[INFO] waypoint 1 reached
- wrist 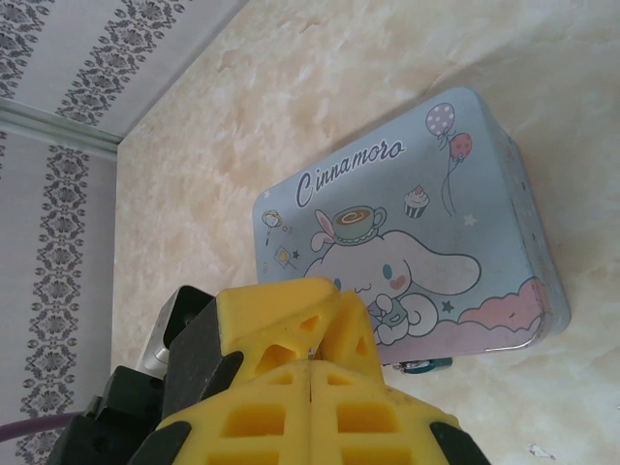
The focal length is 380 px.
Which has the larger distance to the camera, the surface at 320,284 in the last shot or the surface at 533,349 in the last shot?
surface at 533,349 in the last shot

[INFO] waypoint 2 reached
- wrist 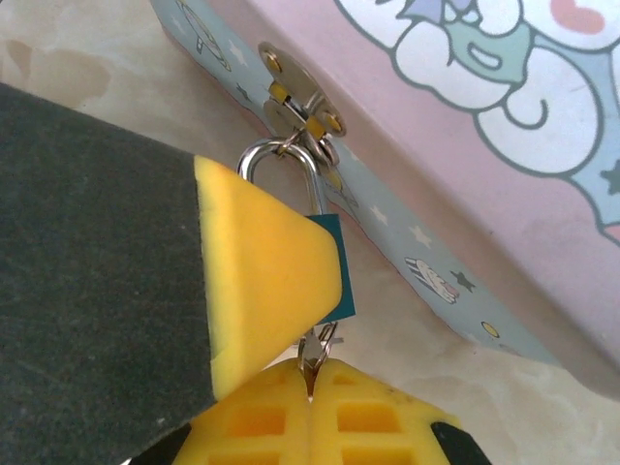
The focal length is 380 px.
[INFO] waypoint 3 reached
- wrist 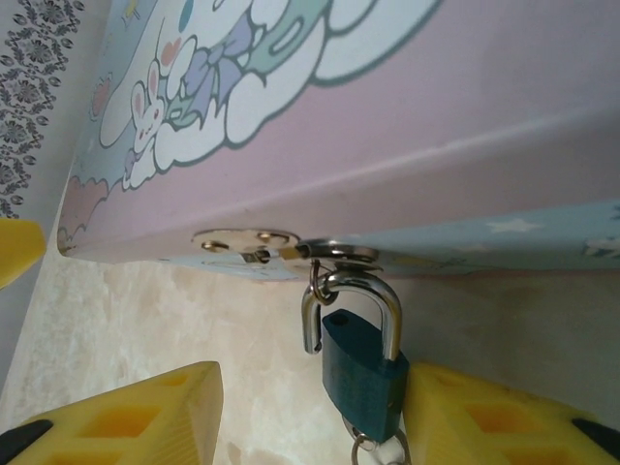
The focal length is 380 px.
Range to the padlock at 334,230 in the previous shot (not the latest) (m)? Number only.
0.087

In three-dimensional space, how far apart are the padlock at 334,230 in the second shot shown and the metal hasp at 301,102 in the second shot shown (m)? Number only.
0.029

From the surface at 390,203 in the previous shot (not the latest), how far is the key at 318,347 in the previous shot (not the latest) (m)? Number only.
0.038

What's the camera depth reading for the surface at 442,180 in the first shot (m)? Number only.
0.188

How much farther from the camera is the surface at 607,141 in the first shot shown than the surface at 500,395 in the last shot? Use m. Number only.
0.134

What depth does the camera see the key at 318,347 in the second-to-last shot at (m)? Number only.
0.091

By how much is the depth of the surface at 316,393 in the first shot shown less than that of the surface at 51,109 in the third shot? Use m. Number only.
0.472

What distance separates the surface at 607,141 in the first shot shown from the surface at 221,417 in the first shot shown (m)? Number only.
0.241

